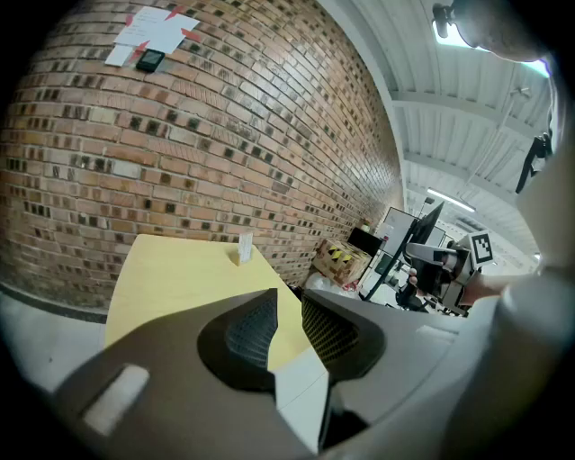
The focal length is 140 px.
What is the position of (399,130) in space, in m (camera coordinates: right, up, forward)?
(1.732, 1.533, 1.418)

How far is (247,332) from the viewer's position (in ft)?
0.228

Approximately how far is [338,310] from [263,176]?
715 millimetres

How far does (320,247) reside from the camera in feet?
4.504

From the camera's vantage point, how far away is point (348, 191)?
1.246 meters

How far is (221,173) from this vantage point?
55.6cm

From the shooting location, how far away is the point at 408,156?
6.381 feet

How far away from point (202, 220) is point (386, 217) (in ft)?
10.431

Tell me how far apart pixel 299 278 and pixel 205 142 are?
1.416 meters

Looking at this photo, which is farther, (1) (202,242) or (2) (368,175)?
(2) (368,175)

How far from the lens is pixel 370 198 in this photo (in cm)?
165.6

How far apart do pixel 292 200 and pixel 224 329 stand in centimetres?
86.8

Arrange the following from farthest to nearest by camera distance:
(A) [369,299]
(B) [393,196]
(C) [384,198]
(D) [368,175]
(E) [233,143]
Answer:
(B) [393,196] > (C) [384,198] > (A) [369,299] > (D) [368,175] > (E) [233,143]

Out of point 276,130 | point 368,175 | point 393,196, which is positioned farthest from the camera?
point 393,196

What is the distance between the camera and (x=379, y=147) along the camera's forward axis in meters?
1.250

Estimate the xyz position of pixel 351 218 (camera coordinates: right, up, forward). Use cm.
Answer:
(77.5, 14.0, 155.0)

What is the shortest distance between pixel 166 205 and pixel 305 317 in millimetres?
675

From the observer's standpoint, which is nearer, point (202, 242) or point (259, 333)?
point (259, 333)

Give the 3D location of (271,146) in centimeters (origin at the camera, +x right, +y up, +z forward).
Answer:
(-8.4, 42.8, 62.4)

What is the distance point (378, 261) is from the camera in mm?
2318

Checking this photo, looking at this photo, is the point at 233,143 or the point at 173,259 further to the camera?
the point at 233,143

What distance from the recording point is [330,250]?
1.284m

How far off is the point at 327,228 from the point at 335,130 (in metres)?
0.857
